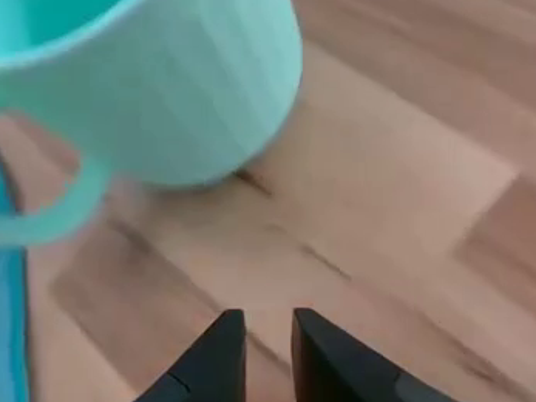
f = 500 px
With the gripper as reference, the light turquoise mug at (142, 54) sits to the left.
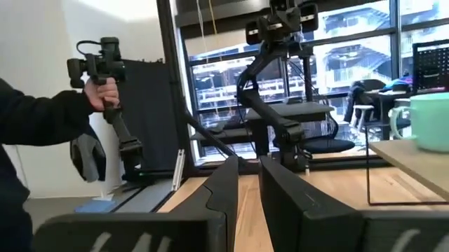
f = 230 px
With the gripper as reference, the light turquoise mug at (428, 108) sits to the right.
